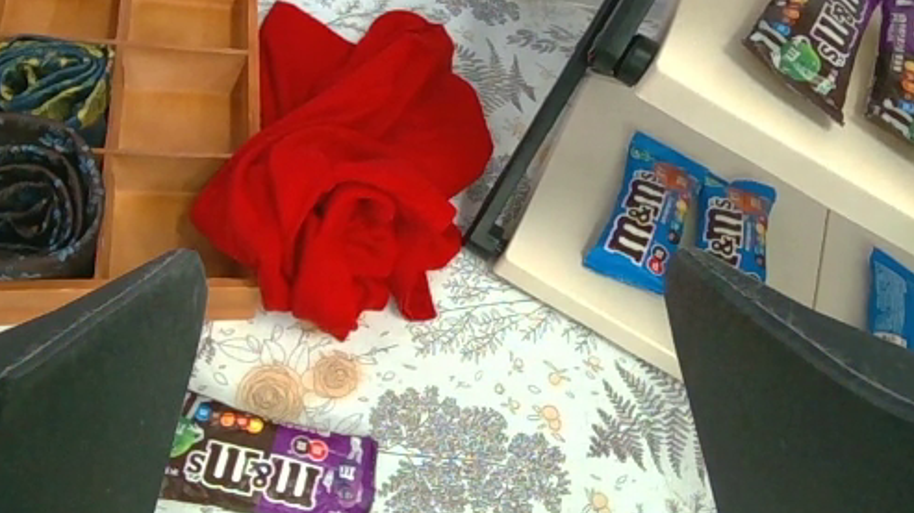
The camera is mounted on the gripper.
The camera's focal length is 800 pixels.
Q: Compared with the floral cloth at pixel 497,384, is the purple candy bag at pixel 258,467 further right or left in the photo?
A: left
Q: If the robot picked up the blue glossy candy packet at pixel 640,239, which horizontal direction would it need to carry it to reach the purple candy bag at pixel 258,467?
A: left
Q: Will moving the gripper forward by 100 millimetres overshoot the purple candy bag at pixel 258,467 at the fingertips? Yes or no?
A: Yes.
